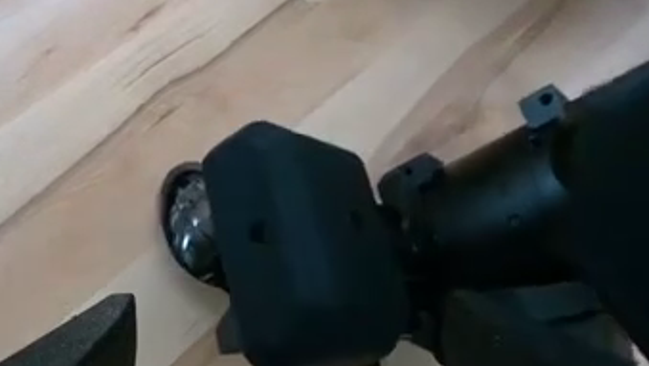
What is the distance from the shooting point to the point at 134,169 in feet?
0.916

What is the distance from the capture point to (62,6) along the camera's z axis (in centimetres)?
29.8

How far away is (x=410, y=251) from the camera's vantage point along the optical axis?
0.653 ft

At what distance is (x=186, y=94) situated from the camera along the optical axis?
0.992 ft

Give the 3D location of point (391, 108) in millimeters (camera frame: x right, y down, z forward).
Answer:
(34, -39, 338)

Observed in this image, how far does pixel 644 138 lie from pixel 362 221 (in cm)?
8.2

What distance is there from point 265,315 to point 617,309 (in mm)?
75

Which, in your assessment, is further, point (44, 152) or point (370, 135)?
point (370, 135)

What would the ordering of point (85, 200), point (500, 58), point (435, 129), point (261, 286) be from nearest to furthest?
point (261, 286)
point (85, 200)
point (435, 129)
point (500, 58)

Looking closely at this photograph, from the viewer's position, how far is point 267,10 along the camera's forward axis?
33.6 centimetres

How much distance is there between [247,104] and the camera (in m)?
0.311

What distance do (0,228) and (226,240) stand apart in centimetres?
14.5

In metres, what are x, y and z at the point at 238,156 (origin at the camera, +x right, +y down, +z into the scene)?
(-0.023, -0.007, 0.161)

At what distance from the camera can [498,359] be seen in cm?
9.1

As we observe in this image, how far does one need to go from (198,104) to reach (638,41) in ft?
0.930

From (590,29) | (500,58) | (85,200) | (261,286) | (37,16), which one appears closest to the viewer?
(261,286)

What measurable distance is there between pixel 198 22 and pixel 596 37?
0.803 ft

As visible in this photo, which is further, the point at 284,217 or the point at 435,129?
the point at 435,129

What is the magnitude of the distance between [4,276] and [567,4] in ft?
1.177

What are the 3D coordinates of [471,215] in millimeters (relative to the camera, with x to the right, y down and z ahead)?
(42, 10, 188)

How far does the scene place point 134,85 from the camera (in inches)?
11.61

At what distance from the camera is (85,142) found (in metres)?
0.276

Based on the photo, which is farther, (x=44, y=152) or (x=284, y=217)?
(x=44, y=152)
